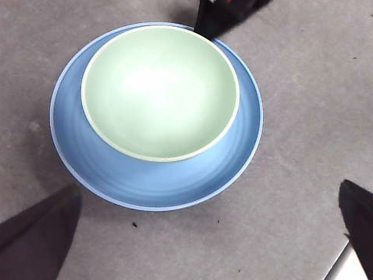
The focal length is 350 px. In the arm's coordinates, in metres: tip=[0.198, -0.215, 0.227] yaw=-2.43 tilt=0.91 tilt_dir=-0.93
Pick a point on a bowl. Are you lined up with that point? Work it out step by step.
Bowl: at (159, 91)
Where the gripper would land, going straight down: (191, 268)
Error right in the picture ≈ -0.037 m
Error up in the picture ≈ 0.153 m
Picture right, in the arm's axes = (cos(yaw), sin(yaw)) = (cos(-2.43), sin(-2.43)) = (-0.757, -0.653)
Picture up, in the arm's axes = (-sin(yaw), cos(yaw)) = (0.653, -0.757)
Move = error right · picture right + error up · picture up = -0.037 · (-0.757, -0.653) + 0.153 · (0.653, -0.757) = (0.128, -0.092) m
Target = tip + move = (0.198, -0.215) + (0.128, -0.092) = (0.326, -0.307) m
Distance to move = √(0.128² + (-0.092)²) = 0.158 m
Lined up (within 0.02 m)? 0.158 ≥ 0.02, so no
